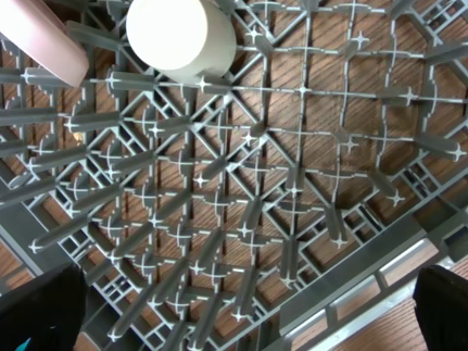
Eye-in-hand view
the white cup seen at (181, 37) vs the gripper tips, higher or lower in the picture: higher
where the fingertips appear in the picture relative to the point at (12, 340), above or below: above
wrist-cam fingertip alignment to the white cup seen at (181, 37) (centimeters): 4.8 to the left; 4.4 up
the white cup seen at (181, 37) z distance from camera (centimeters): 23.9
